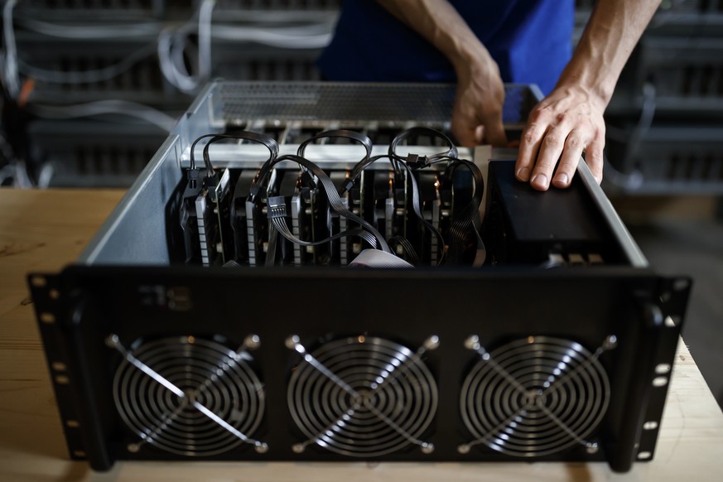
1. I need the actual distance from the metal mesh grille at (354, 102) to the mining rig at (356, 295), not the on-screen one.
A: 24 centimeters
B: 48 centimeters
B
2. How far apart, point to point, are the spot at pixel (383, 276) and the black cable at (327, 189)?
A: 79 centimeters
B: 40 centimeters
C: 10 centimeters
D: 20 centimeters
D
3. Can you tell me whether the black cable at (327, 189) or the mining rig at (356, 295) is closer to the camera?
A: the black cable
B: the mining rig
B
4. What is the depth value of the metal mesh grille at (354, 102)?
A: 128 centimeters
B: 235 centimeters
A
5. Of the spot at pixel (383, 276) and the white cable at (105, 109), which is a longer way from the camera?
A: the spot at pixel (383, 276)
B: the white cable at (105, 109)
B
